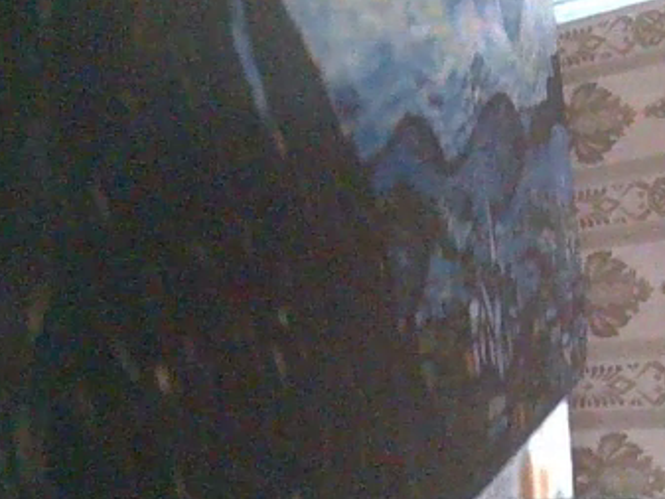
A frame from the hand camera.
What is the distance between the camera and the spot at (575, 44)? Use centimeters. Tell me briefly.
The scene depth at the spot at (575, 44) is 67.0 centimeters.
How far away does the spot at (658, 32) sit from the point where this was shot? Use centimeters. Answer in a sentence.
The spot at (658, 32) appears at a camera distance of 64.2 centimeters.
The spot at (592, 328) — depth? Use centimeters. Answer in a sentence.
Seen from the camera, the spot at (592, 328) lies at a depth of 60.6 centimeters.
